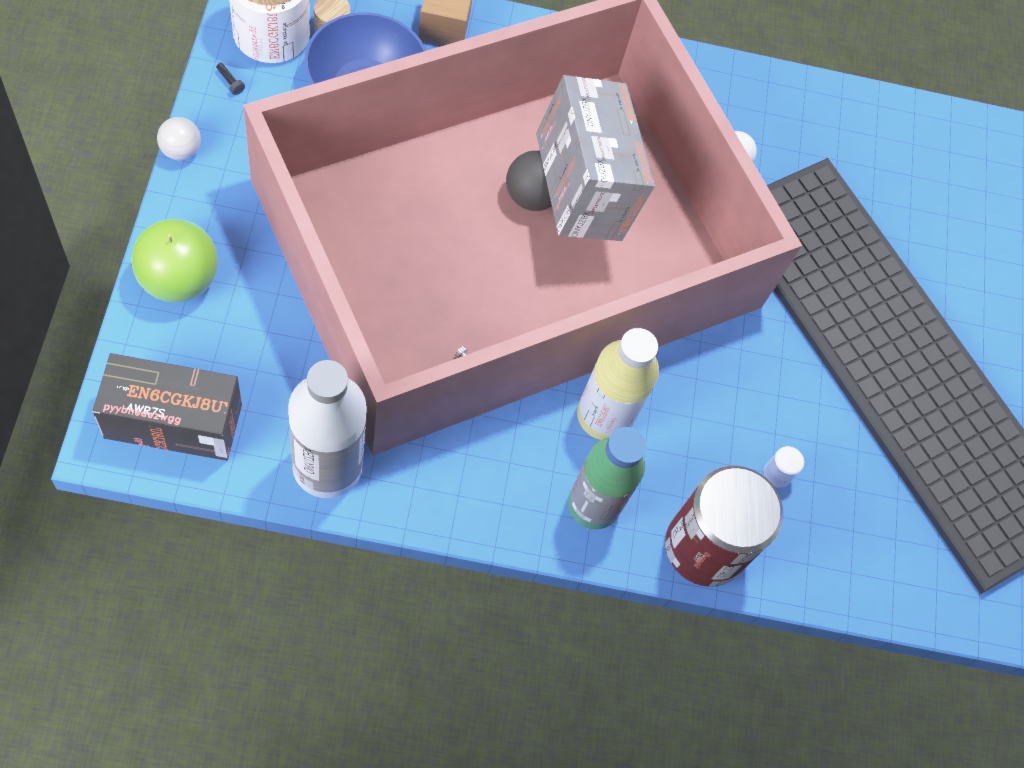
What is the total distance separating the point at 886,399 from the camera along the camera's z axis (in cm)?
123.8

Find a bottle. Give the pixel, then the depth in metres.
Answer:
[327,431], 1.025 metres

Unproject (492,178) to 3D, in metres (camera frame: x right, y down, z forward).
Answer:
(-0.019, -0.199, 1.298)

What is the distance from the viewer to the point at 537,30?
123.2 centimetres

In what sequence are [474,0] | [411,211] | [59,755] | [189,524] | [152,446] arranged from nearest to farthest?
[152,446]
[411,211]
[474,0]
[59,755]
[189,524]

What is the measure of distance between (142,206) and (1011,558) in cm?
84.8

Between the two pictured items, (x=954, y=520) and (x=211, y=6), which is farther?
(x=211, y=6)

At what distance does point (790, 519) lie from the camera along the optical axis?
1197 mm

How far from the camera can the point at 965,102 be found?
141.2cm

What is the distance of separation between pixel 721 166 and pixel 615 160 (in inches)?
4.91

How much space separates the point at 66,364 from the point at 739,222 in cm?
123.1

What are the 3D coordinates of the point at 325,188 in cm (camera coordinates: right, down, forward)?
(-17.6, -18.5, 127.0)

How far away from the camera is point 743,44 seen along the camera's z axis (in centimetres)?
248.9

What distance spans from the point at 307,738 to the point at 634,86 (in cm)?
105.3

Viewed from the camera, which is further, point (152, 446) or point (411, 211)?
point (411, 211)

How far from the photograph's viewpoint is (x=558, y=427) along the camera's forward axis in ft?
3.95

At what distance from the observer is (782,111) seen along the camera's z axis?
4.518ft

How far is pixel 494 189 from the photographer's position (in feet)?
4.24
